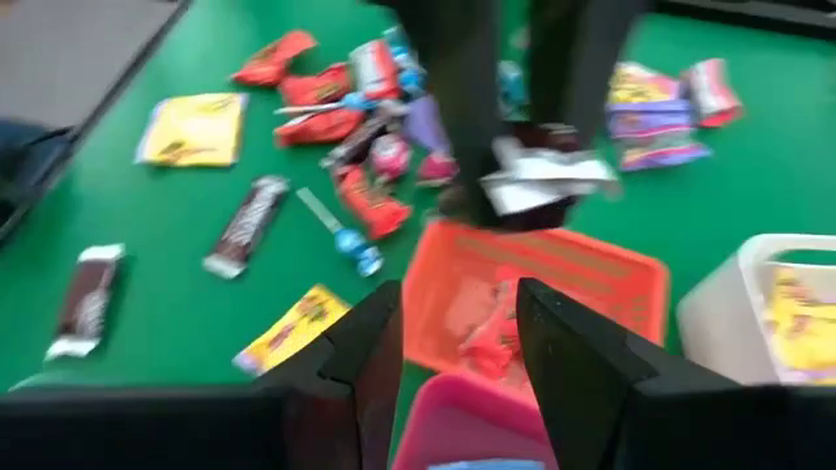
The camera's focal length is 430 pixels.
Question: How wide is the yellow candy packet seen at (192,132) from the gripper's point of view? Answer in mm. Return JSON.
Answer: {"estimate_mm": 84}

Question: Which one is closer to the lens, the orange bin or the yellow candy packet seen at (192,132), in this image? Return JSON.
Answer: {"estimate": "orange bin"}

